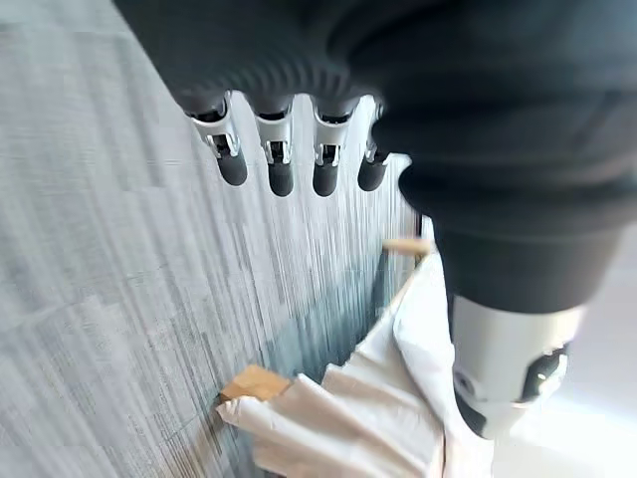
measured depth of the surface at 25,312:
500 mm.
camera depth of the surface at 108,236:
578 mm.
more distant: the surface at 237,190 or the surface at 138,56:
The surface at 237,190.
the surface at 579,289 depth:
59 mm.
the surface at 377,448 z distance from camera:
669 mm.
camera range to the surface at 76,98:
507 mm.
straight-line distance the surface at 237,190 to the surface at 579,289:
797 mm.
